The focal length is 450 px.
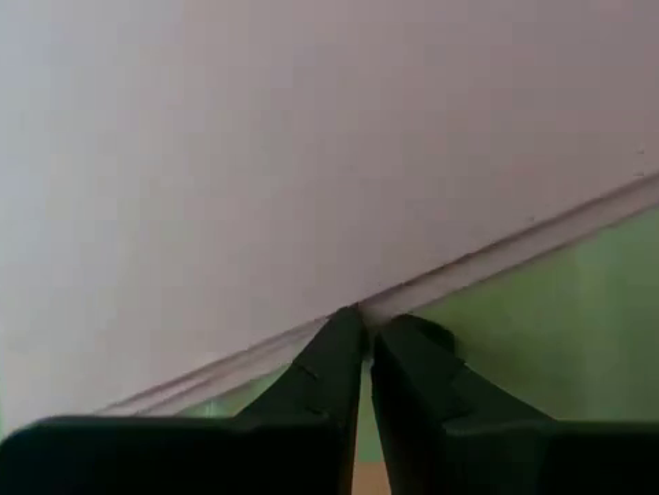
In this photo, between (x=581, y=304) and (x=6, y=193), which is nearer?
(x=581, y=304)

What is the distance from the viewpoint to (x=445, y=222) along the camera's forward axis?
109 millimetres

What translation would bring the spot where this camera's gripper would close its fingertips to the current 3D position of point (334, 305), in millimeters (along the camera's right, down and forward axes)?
(-6, -5, 5)

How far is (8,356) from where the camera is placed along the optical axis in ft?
0.439

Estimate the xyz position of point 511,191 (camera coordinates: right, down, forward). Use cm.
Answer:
(4.3, -1.3, 10.6)

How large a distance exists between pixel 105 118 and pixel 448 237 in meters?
0.105

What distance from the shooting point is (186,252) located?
0.123 m

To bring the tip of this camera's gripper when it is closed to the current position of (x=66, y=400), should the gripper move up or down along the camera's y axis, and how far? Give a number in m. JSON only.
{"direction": "down", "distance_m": 0.026}

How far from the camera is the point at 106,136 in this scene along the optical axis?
131mm

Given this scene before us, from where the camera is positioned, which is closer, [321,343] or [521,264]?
[321,343]

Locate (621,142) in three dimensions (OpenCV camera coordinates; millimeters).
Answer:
(66, -24, 102)

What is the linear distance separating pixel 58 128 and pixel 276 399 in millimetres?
121

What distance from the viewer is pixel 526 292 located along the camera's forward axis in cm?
10.5

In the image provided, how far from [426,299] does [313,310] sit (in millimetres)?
29

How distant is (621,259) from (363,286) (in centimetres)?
5.9

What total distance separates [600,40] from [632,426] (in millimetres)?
101

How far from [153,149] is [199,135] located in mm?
15

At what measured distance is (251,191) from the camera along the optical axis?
12.0 cm

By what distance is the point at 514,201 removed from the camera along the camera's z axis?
4.18 inches

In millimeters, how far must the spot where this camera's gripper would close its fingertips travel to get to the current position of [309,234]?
27

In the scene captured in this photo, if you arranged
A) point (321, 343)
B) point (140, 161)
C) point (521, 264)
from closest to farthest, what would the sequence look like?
point (321, 343), point (521, 264), point (140, 161)

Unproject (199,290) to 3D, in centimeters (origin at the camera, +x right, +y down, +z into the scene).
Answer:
(-3.6, 1.2, 12.2)

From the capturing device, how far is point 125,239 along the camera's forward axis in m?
0.128

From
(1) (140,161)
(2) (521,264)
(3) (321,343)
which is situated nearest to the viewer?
(3) (321,343)

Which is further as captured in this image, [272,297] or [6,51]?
[6,51]

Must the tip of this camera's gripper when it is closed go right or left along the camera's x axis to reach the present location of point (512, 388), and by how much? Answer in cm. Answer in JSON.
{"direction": "right", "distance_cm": 3.5}

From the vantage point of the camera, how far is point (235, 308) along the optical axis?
0.120m
